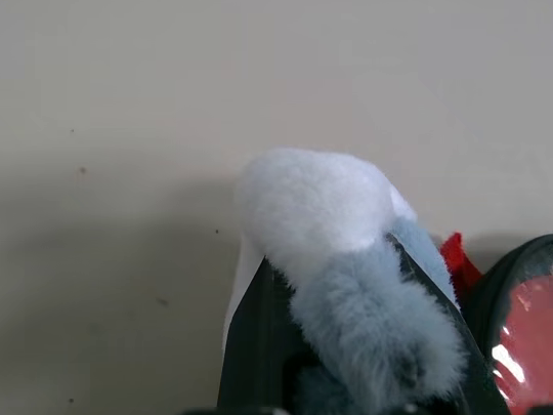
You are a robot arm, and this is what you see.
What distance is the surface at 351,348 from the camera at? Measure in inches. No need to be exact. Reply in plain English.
The camera sees the surface at 351,348 at a depth of 2 in.
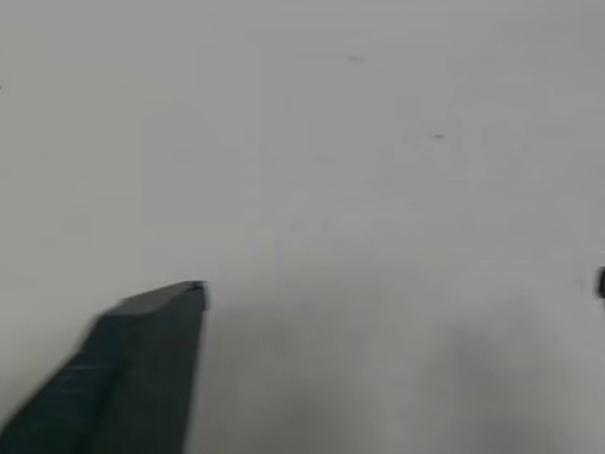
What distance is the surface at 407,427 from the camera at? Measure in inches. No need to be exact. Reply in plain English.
The camera sees the surface at 407,427 at a depth of 5 in.
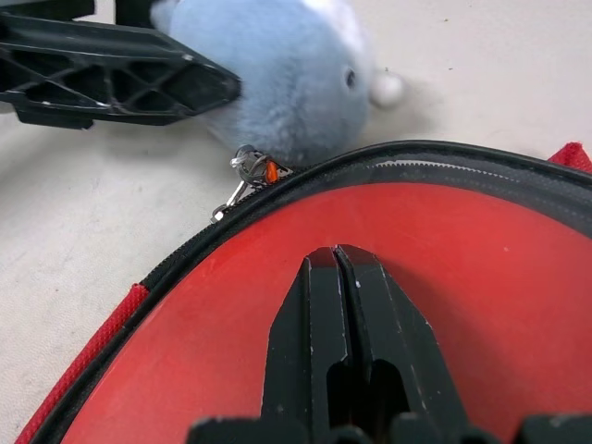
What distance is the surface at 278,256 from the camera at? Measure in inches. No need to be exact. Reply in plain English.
The camera sees the surface at 278,256 at a depth of 4 in.
